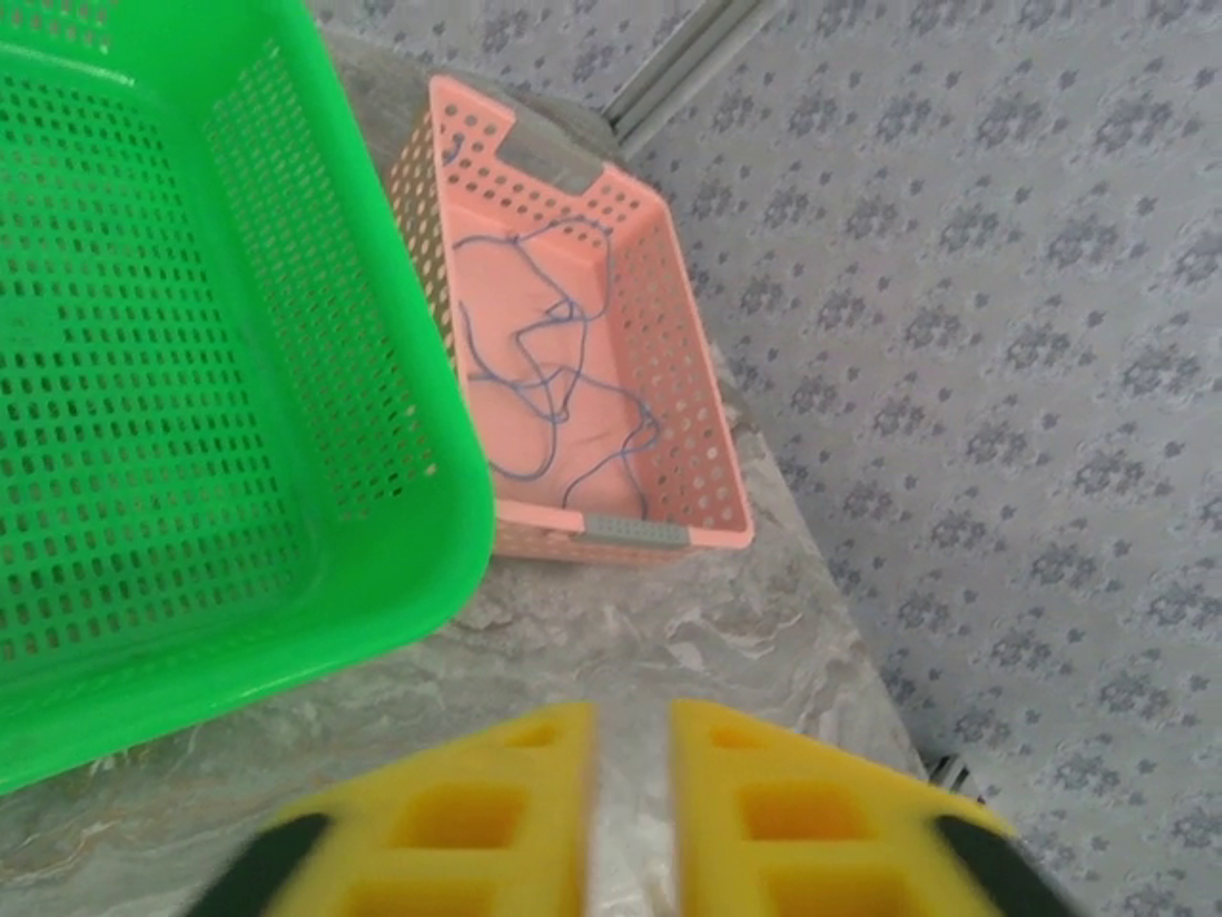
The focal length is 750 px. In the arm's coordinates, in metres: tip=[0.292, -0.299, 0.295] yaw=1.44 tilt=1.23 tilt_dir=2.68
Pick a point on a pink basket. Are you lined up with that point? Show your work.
Pink basket: pixel (697, 383)
Where the gripper would land if lowered vertically: below the picture
Gap right in the picture ≈ 0.231 m
Gap up in the picture ≈ 0.333 m
Picture right, in the arm's axes = (cos(yaw), sin(yaw)) = (cos(1.44), sin(1.44)) = (0.130, 0.991)
Picture up, in the arm's axes = (-sin(yaw), cos(yaw)) = (-0.991, 0.130)
Move = gap right × picture right + gap up × picture up = 0.231 × (0.130, 0.991) + 0.333 × (-0.991, 0.130) = (-0.300, 0.272) m
New position = tip + move = (0.292, -0.299) + (-0.300, 0.272) = (-0.008, -0.027) m
Distance to move = √((-0.300)² + 0.272²) = 0.405 m
Lined up (within 0.02 m)? 0.405 ≥ 0.02, so no
